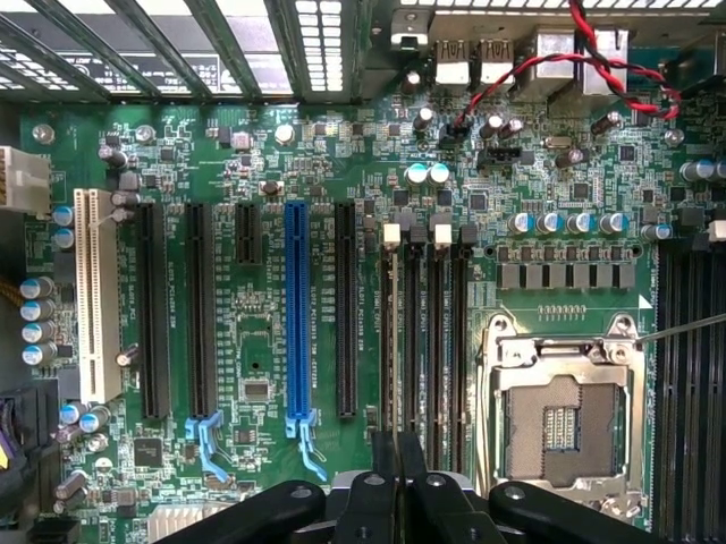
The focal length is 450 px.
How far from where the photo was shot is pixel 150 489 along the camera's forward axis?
194 millimetres

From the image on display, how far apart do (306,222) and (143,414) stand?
0.349ft

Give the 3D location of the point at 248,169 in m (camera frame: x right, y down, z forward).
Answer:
(-0.048, -0.046, 0.191)

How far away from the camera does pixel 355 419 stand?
197 millimetres

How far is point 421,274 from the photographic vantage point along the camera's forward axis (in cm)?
19.3

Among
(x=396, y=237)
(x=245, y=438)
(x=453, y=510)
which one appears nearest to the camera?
(x=453, y=510)

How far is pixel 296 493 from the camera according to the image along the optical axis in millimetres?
102

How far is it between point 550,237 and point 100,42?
18.4 centimetres

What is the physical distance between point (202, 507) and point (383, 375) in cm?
9.9

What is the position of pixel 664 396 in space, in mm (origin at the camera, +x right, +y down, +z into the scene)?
(137, 54, 201)

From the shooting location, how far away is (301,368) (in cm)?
18.9

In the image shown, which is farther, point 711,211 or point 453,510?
point 711,211

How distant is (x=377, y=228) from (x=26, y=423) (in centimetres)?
16.0

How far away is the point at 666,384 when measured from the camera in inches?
7.89

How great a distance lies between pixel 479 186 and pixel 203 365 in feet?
0.47

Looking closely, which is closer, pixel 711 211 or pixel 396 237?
pixel 396 237

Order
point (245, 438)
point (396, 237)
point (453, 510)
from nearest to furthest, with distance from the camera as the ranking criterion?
1. point (453, 510)
2. point (396, 237)
3. point (245, 438)

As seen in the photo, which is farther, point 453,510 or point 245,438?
point 245,438

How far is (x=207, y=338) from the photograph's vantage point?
19.2 centimetres

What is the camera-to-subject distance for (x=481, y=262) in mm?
196

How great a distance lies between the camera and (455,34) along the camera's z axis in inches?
6.63

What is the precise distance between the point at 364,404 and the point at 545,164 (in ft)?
0.43

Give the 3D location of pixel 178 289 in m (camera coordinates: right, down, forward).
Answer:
(-0.079, 0.005, 0.191)
